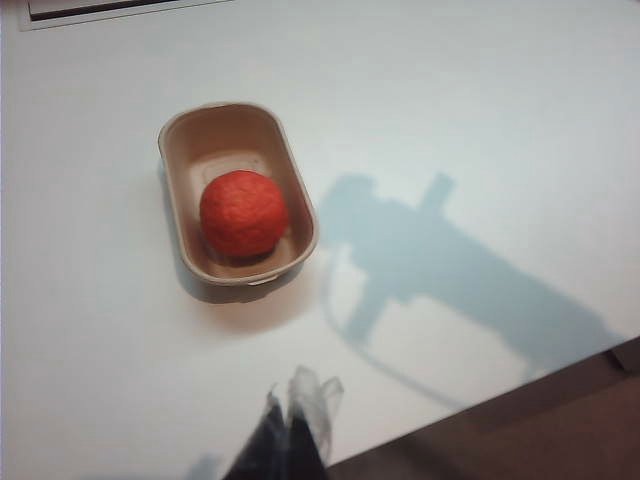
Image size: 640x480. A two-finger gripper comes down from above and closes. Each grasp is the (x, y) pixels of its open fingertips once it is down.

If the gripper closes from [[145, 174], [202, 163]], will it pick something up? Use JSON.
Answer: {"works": true}

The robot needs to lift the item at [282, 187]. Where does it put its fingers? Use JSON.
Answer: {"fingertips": [[264, 178], [305, 169]]}

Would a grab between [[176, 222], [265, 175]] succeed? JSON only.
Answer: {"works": false, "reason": "slips"}

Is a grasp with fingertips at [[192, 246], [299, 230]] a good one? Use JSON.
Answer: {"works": false, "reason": "slips"}

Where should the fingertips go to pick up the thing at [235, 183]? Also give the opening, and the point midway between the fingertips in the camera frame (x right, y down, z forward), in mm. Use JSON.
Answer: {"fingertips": [[190, 219], [295, 206]], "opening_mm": 89, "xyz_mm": [-73, -24, 391]}

